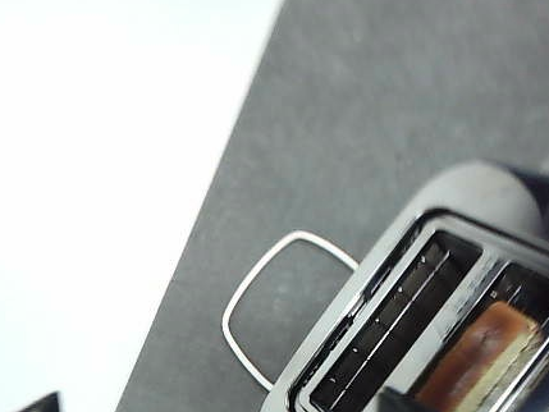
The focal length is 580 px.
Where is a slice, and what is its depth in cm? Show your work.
Location: (501, 340)
Endpoints: (456, 344), (506, 385)
Apparent span = sqrt((506 - 456)**2 + (385 - 344)**2) = 65 px
Real span ~ 3.4 cm
Distance = focal length * real span / apparent span = 580 * 3.4 / 65 = 30.3 cm
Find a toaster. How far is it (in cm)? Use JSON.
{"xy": [493, 233], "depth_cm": 34.9}
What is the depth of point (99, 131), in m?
0.66
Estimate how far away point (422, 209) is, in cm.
37.9
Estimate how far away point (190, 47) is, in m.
0.72
